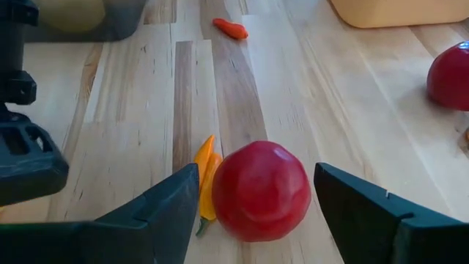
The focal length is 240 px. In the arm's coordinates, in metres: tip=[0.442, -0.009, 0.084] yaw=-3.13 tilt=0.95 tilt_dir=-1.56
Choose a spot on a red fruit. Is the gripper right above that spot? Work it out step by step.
Red fruit: at (261, 191)
Where the gripper would land: (256, 198)
Offset right in the image ≈ 0.003 m
Offset up in the image ≈ 0.003 m
Image right, in the arm's axes = (cos(yaw), sin(yaw)) = (cos(-3.13), sin(-3.13)) = (-1.000, -0.012)
Image up, in the arm's axes = (-sin(yaw), cos(yaw)) = (0.012, -1.000)
Move = offset right × image right + offset up × image up = 0.003 × (-1.000, -0.012) + 0.003 × (0.012, -1.000) = (-0.003, -0.003) m
New position = tip + move = (0.442, -0.009) + (-0.003, -0.003) = (0.439, -0.012) m
Distance to move = √((-0.003)² + (-0.003)²) = 0.004 m
Lined up (within 0.02 m)? 0.004 < 0.02, so yes
